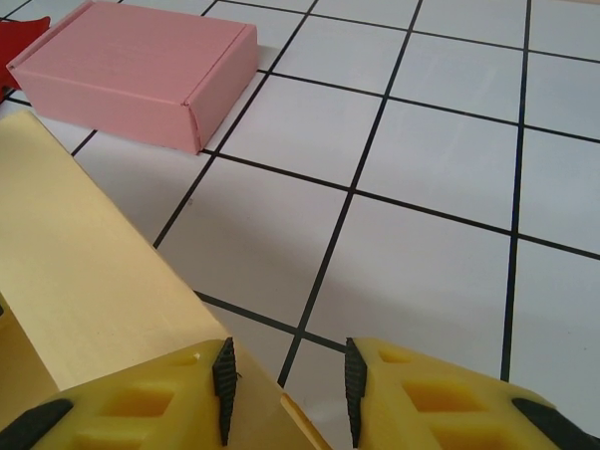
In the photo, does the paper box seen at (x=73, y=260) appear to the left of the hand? yep
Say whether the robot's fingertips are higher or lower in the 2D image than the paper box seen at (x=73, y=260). lower
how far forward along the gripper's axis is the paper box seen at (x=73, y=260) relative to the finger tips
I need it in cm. about 2.7 cm
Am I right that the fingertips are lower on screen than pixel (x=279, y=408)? nope
